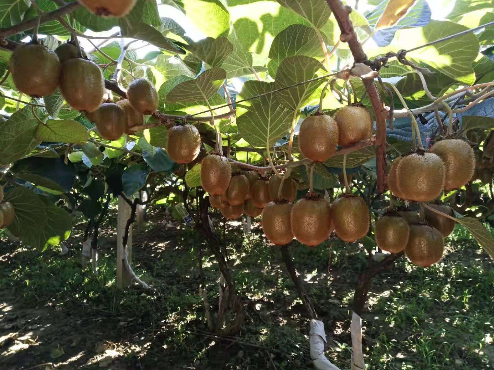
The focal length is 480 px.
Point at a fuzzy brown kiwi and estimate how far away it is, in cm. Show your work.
Position in the image: (82, 85)
Opposite edges: (73, 59), (92, 111)
Apparent size = sqrt((92 - 73)**2 + (111 - 59)**2) = 55 px
Actual size ~ 6.6 cm
Distance from the camera = focal length * actual size / apparent size = 480 * 6.6 / 55 = 57.6 cm
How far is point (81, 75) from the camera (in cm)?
57.0
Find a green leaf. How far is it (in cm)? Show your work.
Position in the image: (263, 117)
Opposite edges: (258, 81), (269, 146)
Apparent size = sqrt((269 - 258)**2 + (146 - 81)**2) = 66 px
Actual size ~ 10.7 cm
Distance from the camera = focal length * actual size / apparent size = 480 * 10.7 / 66 = 77.8 cm
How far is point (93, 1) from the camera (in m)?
0.39
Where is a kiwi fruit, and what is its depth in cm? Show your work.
Position in the image: (35, 70)
Opposite edges: (21, 45), (49, 94)
Apparent size = sqrt((49 - 21)**2 + (94 - 45)**2) = 56 px
Actual size ~ 6.4 cm
Distance from the camera = focal length * actual size / apparent size = 480 * 6.4 / 56 = 54.9 cm
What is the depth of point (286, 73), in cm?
64.5
